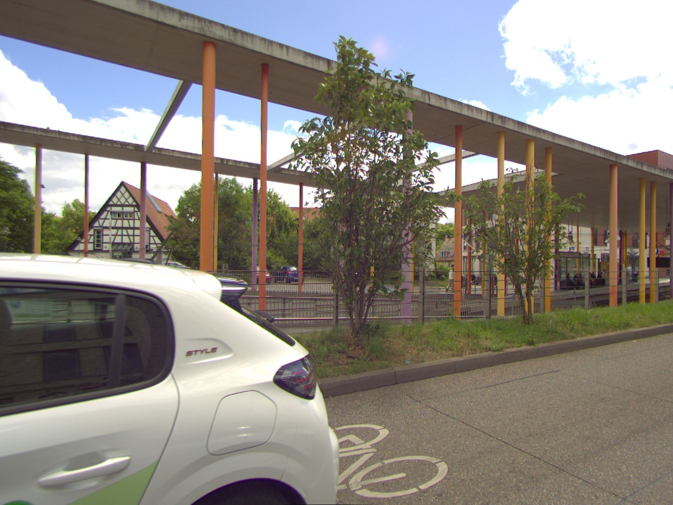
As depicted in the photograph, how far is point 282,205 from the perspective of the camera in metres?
54.0

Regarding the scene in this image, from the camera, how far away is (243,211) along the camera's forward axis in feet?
93.0

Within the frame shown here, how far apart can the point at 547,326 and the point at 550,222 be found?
2080 mm

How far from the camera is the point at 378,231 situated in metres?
5.66

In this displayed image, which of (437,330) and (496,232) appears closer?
(437,330)

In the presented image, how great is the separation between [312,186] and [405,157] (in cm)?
137

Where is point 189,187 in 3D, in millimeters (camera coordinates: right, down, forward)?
(-10258, -4380, 28711)

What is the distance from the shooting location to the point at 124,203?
54333 millimetres

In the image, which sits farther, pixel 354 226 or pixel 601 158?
pixel 601 158

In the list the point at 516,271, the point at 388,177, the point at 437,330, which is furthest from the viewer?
the point at 516,271

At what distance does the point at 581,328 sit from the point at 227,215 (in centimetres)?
2373

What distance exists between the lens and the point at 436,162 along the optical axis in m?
5.60

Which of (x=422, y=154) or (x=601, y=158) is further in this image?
(x=601, y=158)

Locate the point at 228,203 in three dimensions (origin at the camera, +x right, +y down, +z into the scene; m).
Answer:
(-7.60, -3.31, 28.98)

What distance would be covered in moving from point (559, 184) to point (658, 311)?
1501cm

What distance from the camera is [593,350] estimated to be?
21.9 ft

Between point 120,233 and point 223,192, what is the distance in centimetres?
3302

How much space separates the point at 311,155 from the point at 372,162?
957 mm

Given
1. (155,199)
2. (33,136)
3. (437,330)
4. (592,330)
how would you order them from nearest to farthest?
(437,330) < (592,330) < (33,136) < (155,199)

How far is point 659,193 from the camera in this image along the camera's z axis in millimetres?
25258

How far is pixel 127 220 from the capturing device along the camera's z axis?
54.3 meters

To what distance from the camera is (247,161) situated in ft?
68.6

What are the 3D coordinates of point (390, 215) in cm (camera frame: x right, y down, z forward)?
(80, -53, 618)
